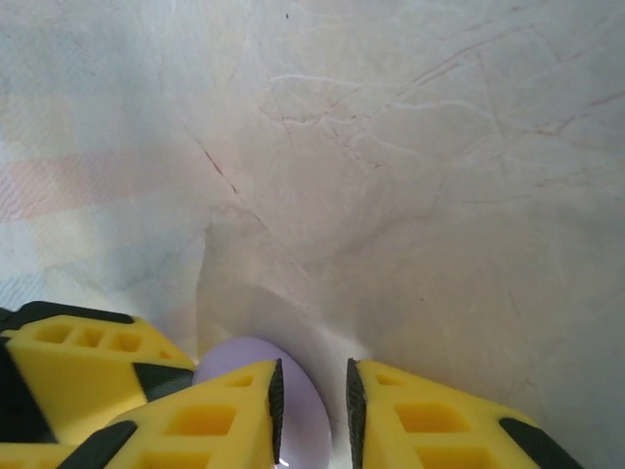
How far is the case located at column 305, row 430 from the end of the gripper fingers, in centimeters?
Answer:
2.0
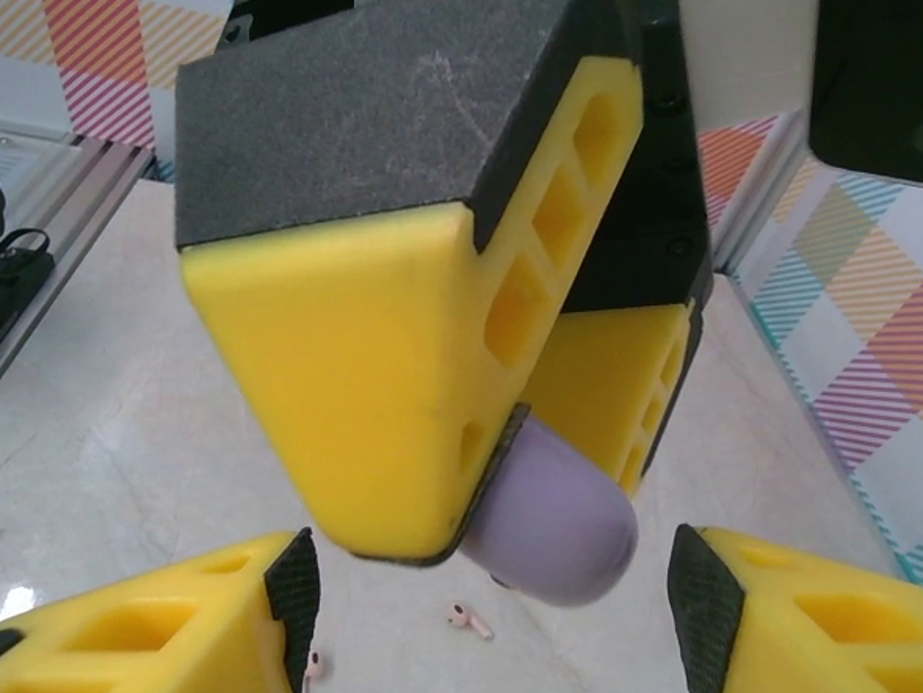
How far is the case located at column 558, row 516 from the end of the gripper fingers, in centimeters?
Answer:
2.1
